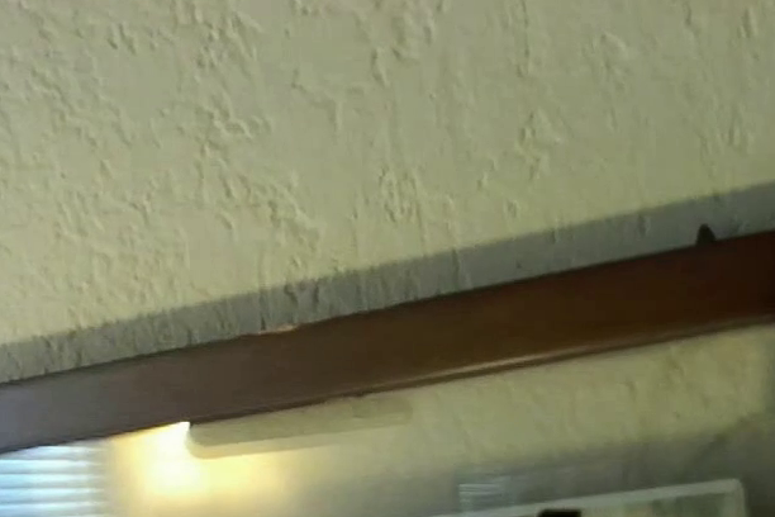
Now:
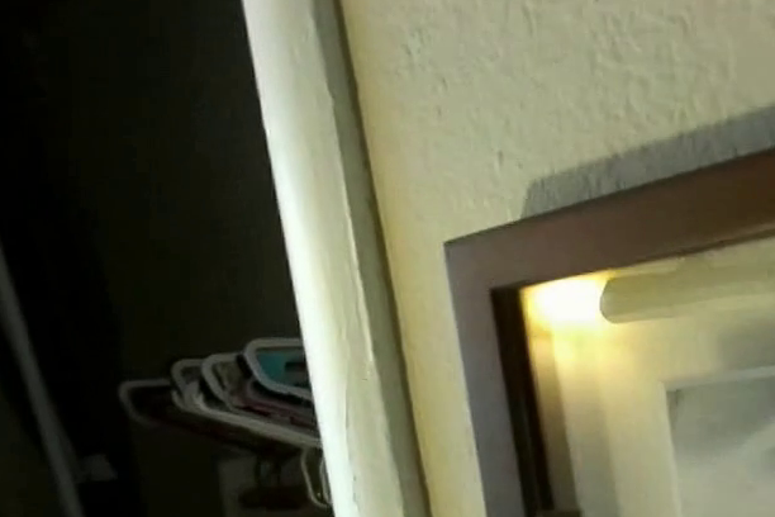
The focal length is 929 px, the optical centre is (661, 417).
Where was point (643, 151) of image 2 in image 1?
[105, 324]
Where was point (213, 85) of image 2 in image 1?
out of view
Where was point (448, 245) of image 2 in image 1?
out of view
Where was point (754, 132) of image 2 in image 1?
[205, 318]
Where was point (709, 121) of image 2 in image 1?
[166, 303]
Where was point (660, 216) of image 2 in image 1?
[83, 398]
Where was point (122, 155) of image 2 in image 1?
out of view
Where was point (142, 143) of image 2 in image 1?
out of view
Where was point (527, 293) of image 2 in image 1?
out of view
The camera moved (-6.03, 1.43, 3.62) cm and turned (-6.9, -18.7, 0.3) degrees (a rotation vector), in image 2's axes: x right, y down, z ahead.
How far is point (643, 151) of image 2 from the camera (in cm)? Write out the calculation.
Match in image 1: (105, 324)
Lens distortion: small
Without the rotation = (105, 324) rotated by (6.9, 18.7, -0.3) degrees = (454, 229)
Disparity in x = 454 - 643 = -189 px
Pixels from centre = 454 - 661 = -207 px
Depth = (focal length × move right - pixels from centre × move ahead) / disparity = (929 × (-6.03) - (-207) × 3.62) / (-189) = (-5601.87 - (-749.34)) / (-189) = -4852.53 / (-189) = 25.7 cm
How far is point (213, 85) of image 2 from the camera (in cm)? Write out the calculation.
Match in image 1: out of view, so can't triangulate
Estimated depth ≈ 186.6 cm
